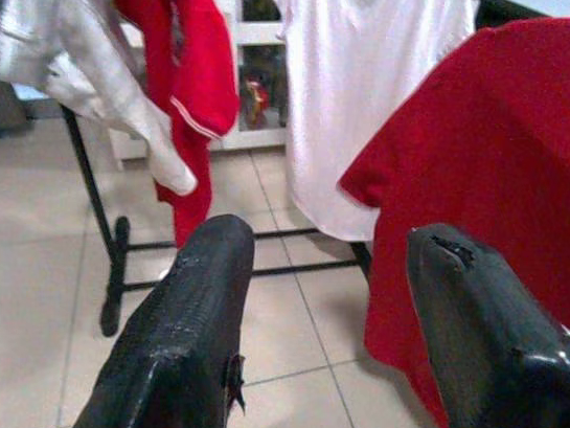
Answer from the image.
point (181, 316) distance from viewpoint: 2.5 inches
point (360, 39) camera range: 32.3 inches
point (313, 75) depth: 35.6 inches
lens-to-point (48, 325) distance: 37.6 inches
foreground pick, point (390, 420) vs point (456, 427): Point (456, 427)
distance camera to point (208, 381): 2.5 inches
